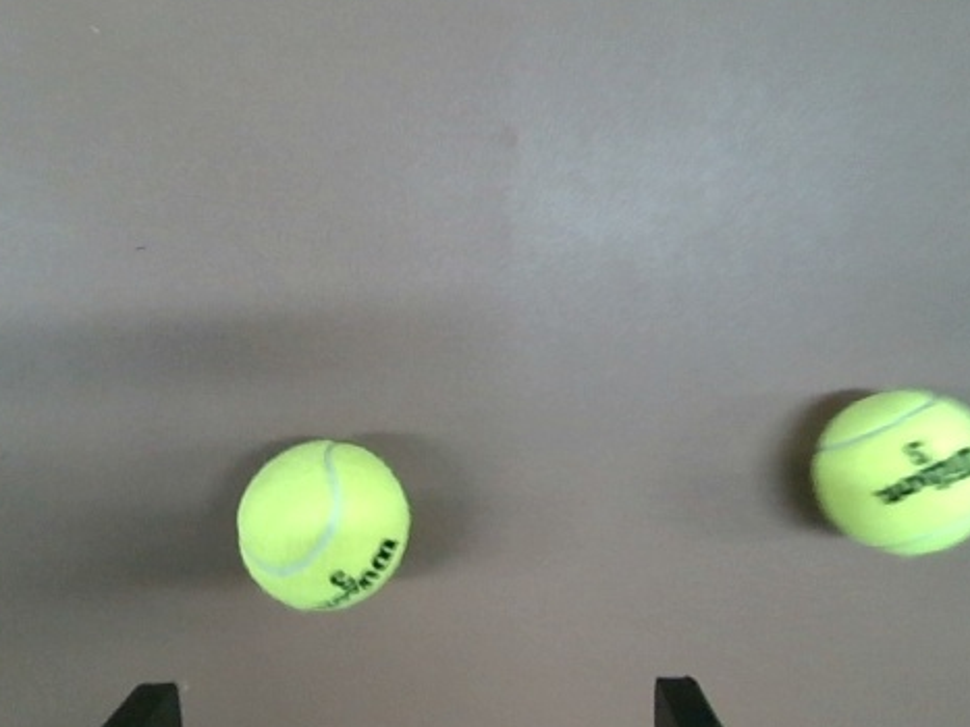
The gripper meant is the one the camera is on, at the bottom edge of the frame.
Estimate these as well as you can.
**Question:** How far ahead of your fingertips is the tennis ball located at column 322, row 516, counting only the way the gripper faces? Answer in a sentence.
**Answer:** The approach depth from the fingertips to the tennis ball located at column 322, row 516 is about 5.2 inches.

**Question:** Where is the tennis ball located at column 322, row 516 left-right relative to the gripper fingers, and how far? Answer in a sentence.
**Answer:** Laterally, the tennis ball located at column 322, row 516 lies away from the gripper tips by 1.7 inches to the left.

